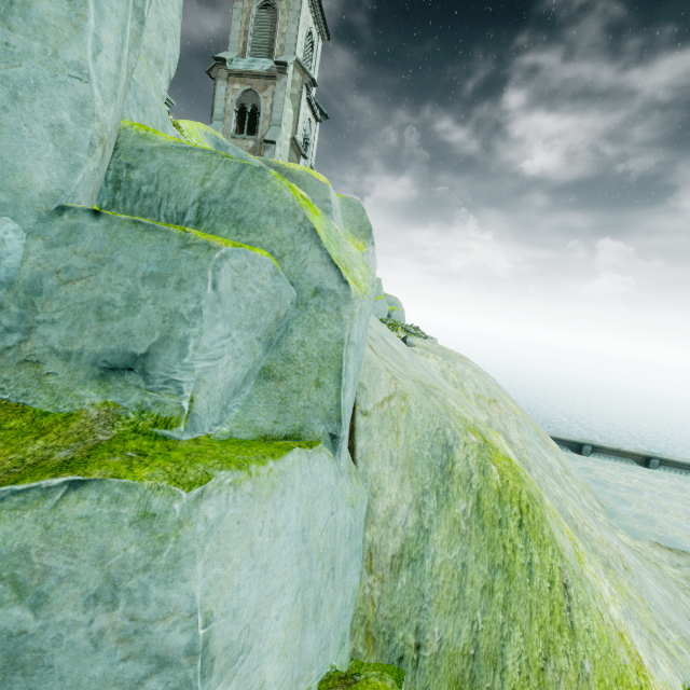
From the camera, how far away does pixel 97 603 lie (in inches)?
46.6

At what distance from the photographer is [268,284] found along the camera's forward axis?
7.28 feet

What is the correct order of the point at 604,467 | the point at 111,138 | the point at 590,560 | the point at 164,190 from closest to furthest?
the point at 111,138
the point at 164,190
the point at 590,560
the point at 604,467

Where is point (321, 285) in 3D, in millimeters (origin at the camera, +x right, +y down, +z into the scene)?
(-196, -505, 2912)

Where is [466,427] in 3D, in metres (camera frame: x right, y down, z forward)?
(1.48, 1.01, 4.22)

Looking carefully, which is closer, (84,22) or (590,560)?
(84,22)

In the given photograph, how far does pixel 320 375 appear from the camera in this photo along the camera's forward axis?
2.73m

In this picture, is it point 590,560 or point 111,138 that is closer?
point 111,138

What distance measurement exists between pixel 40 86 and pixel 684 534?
2061cm

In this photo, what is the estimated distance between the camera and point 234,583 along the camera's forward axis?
1479 millimetres

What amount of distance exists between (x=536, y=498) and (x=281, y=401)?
3.55 metres

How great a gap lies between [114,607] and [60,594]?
17cm

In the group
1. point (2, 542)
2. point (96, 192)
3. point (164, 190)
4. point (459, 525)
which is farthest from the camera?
point (459, 525)

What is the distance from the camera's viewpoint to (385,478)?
11.6 ft

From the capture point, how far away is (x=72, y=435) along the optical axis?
1530 mm

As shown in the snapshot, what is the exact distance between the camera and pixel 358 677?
7.87 ft

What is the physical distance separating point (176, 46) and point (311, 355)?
468cm

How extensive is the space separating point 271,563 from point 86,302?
1639 mm

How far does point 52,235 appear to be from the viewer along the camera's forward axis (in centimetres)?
174

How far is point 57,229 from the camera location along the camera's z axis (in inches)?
68.8

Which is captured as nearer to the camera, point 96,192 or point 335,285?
point 96,192

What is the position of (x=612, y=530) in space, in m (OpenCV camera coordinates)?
(9.35, 6.49, 12.04)

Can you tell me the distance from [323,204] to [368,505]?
54.4 feet
